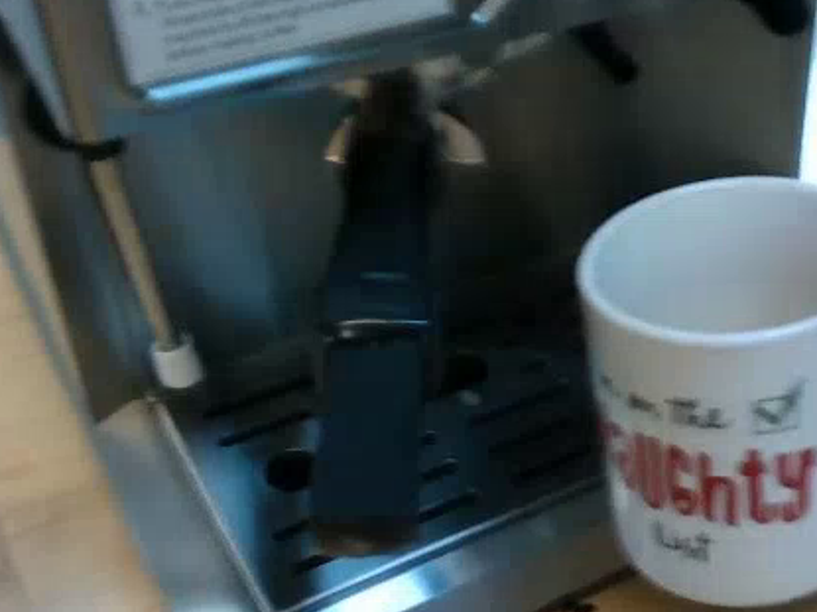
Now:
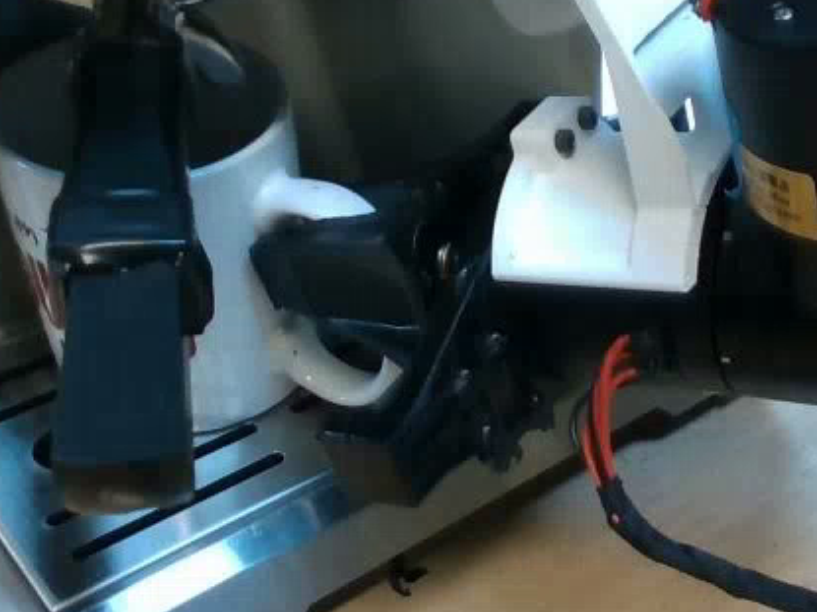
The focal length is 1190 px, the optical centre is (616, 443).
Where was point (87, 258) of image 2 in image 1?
[345, 333]
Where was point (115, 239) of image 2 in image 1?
[368, 317]
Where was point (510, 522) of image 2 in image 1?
hidden
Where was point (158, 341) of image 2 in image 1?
[399, 410]
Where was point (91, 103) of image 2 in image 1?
[354, 190]
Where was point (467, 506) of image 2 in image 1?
hidden
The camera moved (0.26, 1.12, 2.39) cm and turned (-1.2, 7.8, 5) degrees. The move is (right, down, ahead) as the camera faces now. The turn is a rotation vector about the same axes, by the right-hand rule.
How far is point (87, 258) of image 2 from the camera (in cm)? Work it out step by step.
Same point in image 1: (345, 333)
Lens distortion: small
Without the rotation = (345, 333) rotated by (1.2, -7.8, -5) degrees = (157, 335)
Shift in y = 335 - 258 = 77 px
Pixels from centre = 335 - 443 = -108 px
Depth = (focal length * move down - pixels from centre * move ahead) / shift = (1190 * 1.12 - (-108) * 2.39) / 77 = (1332.8 - (-258.12)) / 77 = 1590.92 / 77 = 20.7 cm
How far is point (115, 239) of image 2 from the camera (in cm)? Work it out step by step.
Same point in image 1: (368, 317)
Lens distortion: small
Without the rotation = (368, 317) rotated by (1.2, -7.8, -5) degrees = (181, 317)
Shift in y = 317 - 239 = 78 px
Pixels from centre = 317 - 443 = -126 px
Depth = (focal length * move down - pixels from centre * move ahead) / shift = (1190 * 1.12 - (-126) * 2.39) / 78 = (1332.8 - (-301.14)) / 78 = 1633.94 / 78 = 20.9 cm
